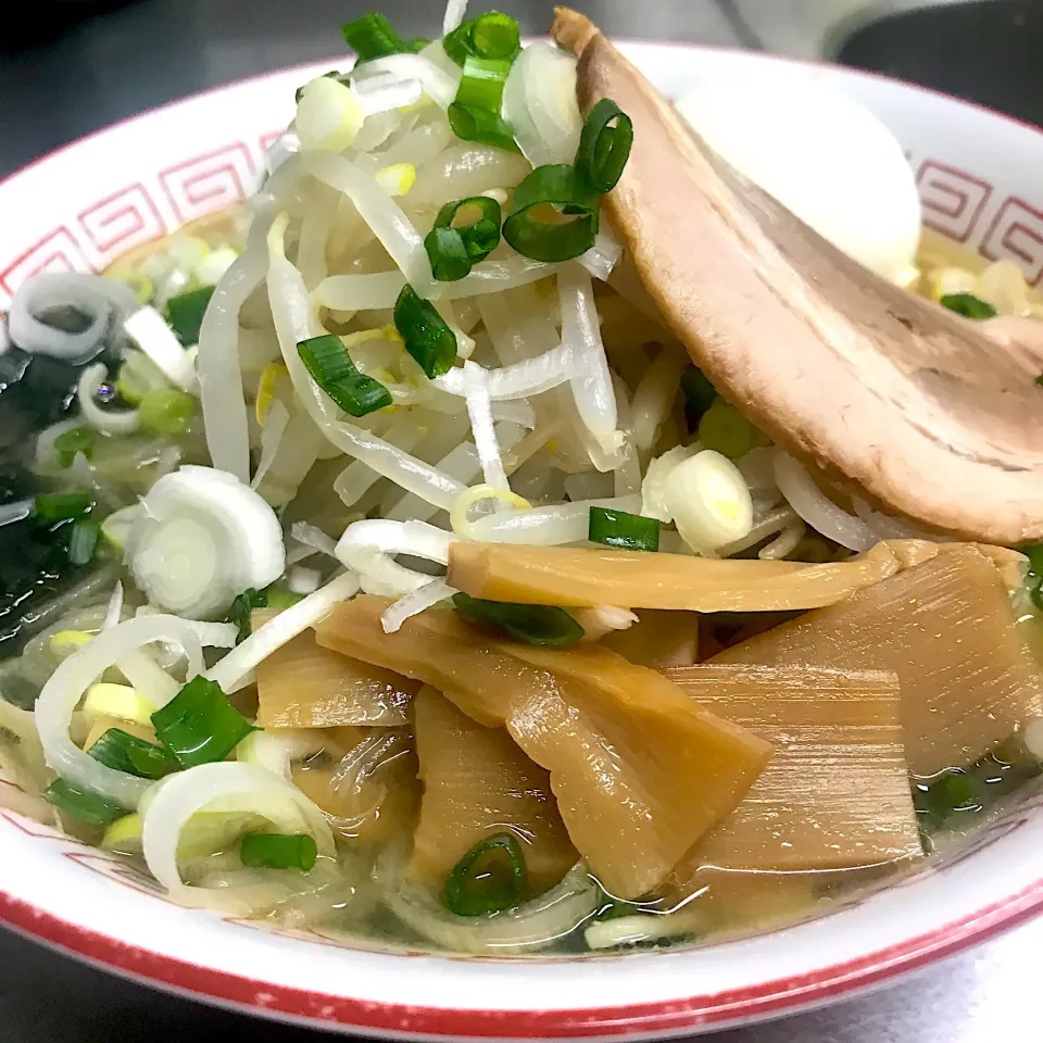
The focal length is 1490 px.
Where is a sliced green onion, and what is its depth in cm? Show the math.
Position in the image: (523, 620)
Edges: (453, 603), (582, 635)
Apparent span = sqrt((582 - 453)^2 + (635 - 603)^2) = 133 px
True span ≈ 1.7 cm
Depth = focal length * true span / apparent span = 1490 * 1.7 / 133 = 19.0 cm
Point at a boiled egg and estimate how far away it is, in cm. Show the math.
Position in the image: (817, 162)
Edges: (708, 79), (919, 238)
Apparent span = sqrt((919 - 708)^2 + (238 - 79)^2) = 264 px
True span ≈ 5.1 cm
Depth = focal length * true span / apparent span = 1490 * 5.1 / 264 = 28.8 cm
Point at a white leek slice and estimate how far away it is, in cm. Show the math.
Position in the image: (489, 929)
Edges: (387, 905), (587, 918)
Apparent span = sqrt((587 - 387)^2 + (918 - 905)^2) = 200 px
True span ≈ 2.6 cm
Depth = focal length * true span / apparent span = 1490 * 2.6 / 200 = 19.4 cm
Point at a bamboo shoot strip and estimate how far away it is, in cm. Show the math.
Position in the image: (668, 575)
Edges: (451, 575), (933, 553)
Apparent span = sqrt((933 - 451)^2 + (575 - 553)^2) = 483 px
True span ≈ 6.1 cm
Depth = focal length * true span / apparent span = 1490 * 6.1 / 483 = 18.8 cm
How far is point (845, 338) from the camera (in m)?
0.209
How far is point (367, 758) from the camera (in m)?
0.201
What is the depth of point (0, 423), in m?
0.265
